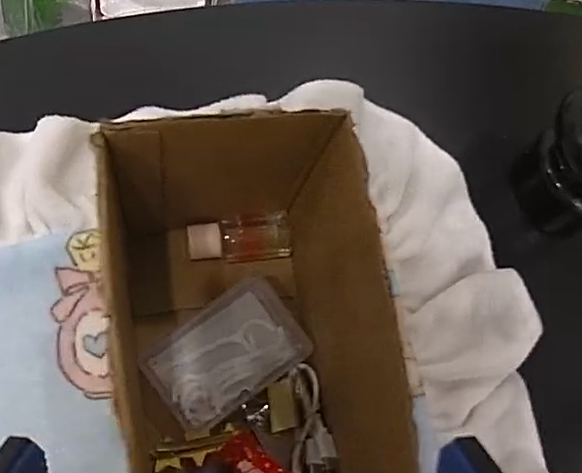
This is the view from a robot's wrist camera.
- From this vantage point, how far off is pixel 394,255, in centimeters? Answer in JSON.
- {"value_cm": 36.0}
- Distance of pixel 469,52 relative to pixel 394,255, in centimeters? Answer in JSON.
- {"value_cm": 22.6}
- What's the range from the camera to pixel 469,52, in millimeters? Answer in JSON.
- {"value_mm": 460}
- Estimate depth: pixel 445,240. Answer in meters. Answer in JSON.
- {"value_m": 0.374}
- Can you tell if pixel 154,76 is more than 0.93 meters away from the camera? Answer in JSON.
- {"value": false}
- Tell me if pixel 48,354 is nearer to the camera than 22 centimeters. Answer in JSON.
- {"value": false}
